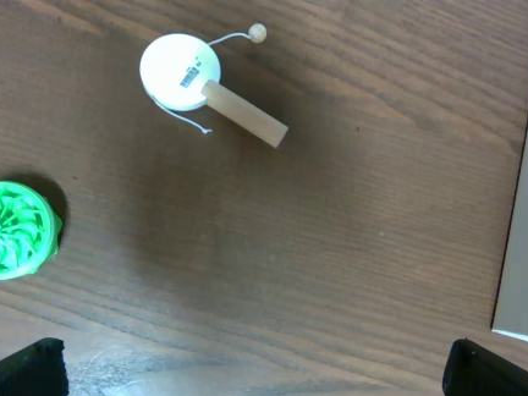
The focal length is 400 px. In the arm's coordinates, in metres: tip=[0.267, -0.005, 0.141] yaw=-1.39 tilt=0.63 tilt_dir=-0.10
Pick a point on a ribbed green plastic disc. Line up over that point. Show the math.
Ribbed green plastic disc: pixel (4, 221)
Going straight down, the gripper lands at: (198, 312)
Offset right in the image: about -0.104 m
Offset up in the image: about 0.048 m
Image right, in the arm's axes = (cos(yaw), sin(yaw)) = (cos(-1.39), sin(-1.39)) = (0.180, -0.984)
Image up, in the arm's axes = (-sin(yaw), cos(yaw)) = (0.984, 0.180)
Move = offset right * image right + offset up * image up = -0.104 * (0.180, -0.984) + 0.048 * (0.984, 0.180) = (0.029, 0.111) m
Target = tip + move = (0.267, -0.005) + (0.029, 0.111) = (0.296, 0.106) m
Length of the move = sqrt(0.029^2 + 0.111^2) = 0.115 m
Lined up before moving (within 0.02 m)? 0.115 >= 0.02, so no
